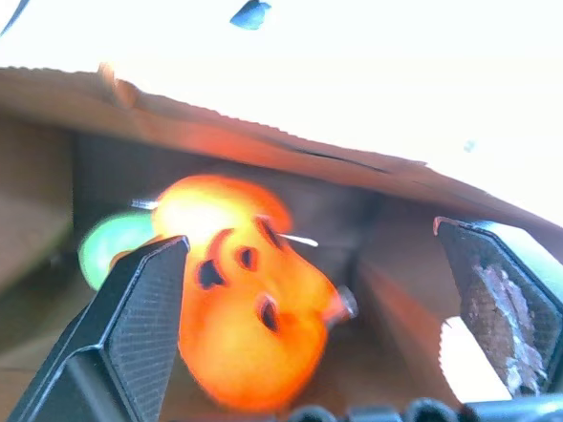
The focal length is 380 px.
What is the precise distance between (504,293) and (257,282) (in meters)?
0.090

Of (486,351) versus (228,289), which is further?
(228,289)

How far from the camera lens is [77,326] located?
6.6 centimetres

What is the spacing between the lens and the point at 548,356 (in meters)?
0.066

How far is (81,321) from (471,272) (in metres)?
0.085

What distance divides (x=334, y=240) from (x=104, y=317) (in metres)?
0.181

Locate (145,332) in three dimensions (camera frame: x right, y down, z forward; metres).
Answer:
(-0.028, 0.025, 0.076)

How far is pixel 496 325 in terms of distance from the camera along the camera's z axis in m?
0.080

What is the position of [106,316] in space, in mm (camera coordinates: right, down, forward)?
(-31, 19, 66)

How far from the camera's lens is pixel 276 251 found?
0.156 metres

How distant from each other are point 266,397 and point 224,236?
0.211 feet

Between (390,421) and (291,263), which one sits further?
(291,263)

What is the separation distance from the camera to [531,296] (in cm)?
6.8

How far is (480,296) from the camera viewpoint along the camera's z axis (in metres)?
0.086

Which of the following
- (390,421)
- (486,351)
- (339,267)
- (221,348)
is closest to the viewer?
(390,421)

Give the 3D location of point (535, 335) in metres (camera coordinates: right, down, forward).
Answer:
(0.046, 0.023, 0.068)

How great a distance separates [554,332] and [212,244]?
0.365 feet

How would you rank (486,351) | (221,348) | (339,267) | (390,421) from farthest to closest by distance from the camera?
(339,267), (221,348), (486,351), (390,421)

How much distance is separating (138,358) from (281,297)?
0.274 feet

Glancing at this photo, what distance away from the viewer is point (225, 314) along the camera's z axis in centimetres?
14.1

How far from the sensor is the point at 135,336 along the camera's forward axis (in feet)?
0.235

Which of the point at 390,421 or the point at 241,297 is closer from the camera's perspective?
the point at 390,421

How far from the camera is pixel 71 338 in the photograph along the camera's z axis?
0.063 meters
